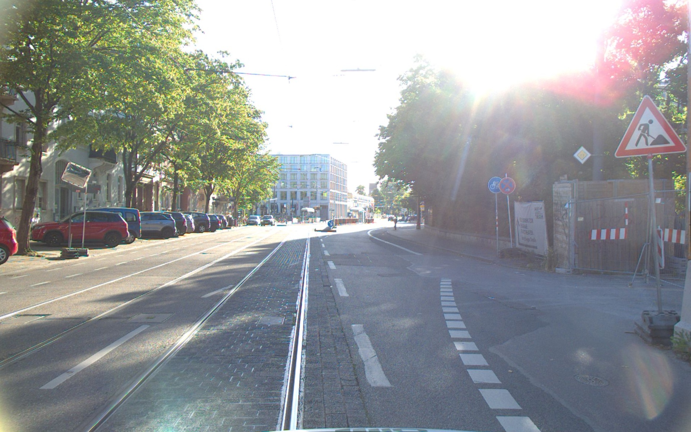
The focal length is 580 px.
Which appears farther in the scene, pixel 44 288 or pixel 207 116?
pixel 207 116

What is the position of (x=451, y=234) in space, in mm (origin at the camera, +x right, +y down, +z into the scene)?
(6640, 1389, 38564)

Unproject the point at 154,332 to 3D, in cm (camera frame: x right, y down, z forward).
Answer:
(-254, 147, 750)

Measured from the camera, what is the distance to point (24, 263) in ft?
60.8

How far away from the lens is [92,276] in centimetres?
1470

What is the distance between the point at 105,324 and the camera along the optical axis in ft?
26.1

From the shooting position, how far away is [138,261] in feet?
63.1

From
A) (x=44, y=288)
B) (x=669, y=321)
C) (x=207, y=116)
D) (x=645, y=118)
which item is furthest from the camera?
(x=207, y=116)

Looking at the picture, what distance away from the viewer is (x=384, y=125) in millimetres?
52250

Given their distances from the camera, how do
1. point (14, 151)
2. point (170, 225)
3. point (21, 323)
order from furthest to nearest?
point (170, 225), point (14, 151), point (21, 323)

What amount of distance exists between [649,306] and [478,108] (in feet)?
62.9

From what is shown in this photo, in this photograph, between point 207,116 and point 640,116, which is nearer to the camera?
point 640,116

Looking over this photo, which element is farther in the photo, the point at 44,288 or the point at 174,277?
the point at 174,277

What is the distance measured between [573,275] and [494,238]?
11.8m

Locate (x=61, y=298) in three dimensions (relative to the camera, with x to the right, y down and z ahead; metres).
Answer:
(-5.20, 1.48, 10.44)

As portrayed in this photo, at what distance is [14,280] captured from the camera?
46.2 ft

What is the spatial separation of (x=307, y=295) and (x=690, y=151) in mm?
6791

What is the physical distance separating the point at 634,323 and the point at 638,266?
5.25 metres

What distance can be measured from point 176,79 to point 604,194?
16.9 m

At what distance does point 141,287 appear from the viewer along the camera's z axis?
39.8 ft

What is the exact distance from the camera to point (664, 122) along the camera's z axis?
7.42m

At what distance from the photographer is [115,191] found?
148 ft

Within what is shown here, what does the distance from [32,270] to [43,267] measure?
1182 mm
